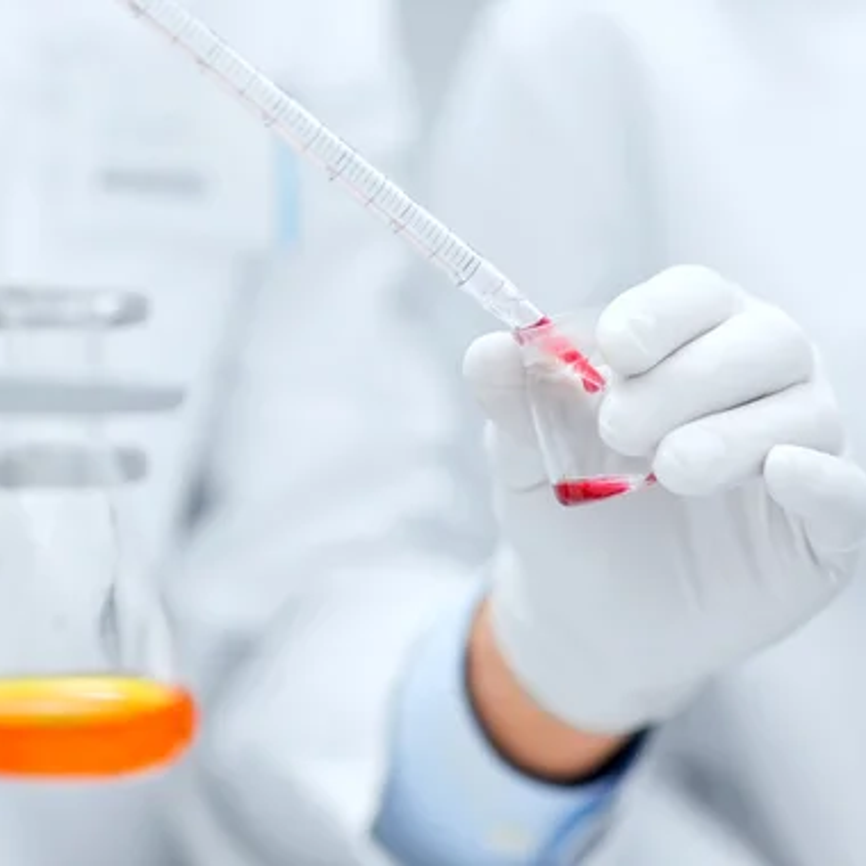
**Range to the erlenmeyer flask @ (51, 584)?**
29.7 inches

**Compute the depth of the white latex glove @ (684, 532) in camera coordinates.**
30.1 inches

**distance camera the orange liquid in flask @ (53, 725)**
27.9 inches

